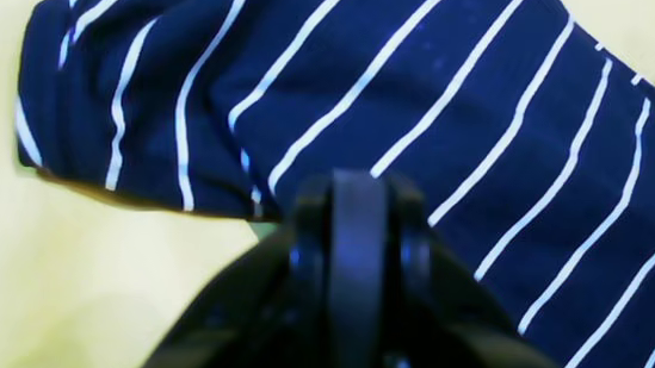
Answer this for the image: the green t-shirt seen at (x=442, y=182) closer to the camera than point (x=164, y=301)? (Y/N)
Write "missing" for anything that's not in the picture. missing
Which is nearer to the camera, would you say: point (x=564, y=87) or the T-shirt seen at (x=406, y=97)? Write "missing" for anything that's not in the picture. the T-shirt seen at (x=406, y=97)
